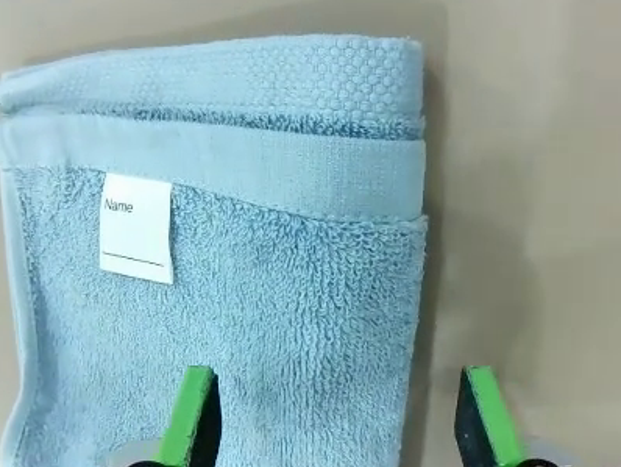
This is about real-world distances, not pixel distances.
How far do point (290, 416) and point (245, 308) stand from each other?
0.109ft

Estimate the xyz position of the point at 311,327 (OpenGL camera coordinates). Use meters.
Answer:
(0.000, -0.024, -0.144)

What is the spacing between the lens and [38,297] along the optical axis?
20.5 centimetres

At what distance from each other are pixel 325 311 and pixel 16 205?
134 mm

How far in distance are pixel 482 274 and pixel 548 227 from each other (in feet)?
0.073

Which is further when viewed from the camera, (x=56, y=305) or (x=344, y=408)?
(x=56, y=305)

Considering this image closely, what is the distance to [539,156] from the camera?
13.4 centimetres

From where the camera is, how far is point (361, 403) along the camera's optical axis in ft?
0.482

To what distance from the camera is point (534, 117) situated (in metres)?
0.132

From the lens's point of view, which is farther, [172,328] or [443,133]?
[172,328]

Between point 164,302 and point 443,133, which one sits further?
point 164,302

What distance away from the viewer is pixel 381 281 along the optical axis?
138 mm

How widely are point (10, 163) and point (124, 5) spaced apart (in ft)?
0.241

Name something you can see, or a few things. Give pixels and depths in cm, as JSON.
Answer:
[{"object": "towel", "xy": [230, 274], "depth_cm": 15.6}, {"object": "white name tag", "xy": [138, 230], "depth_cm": 17.0}]

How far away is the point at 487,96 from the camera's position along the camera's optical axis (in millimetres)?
136

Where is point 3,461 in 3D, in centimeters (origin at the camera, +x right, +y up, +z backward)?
(-12.5, -9.2, -19.3)

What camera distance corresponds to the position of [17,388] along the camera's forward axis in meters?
0.263

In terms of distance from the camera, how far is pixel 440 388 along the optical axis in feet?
0.527
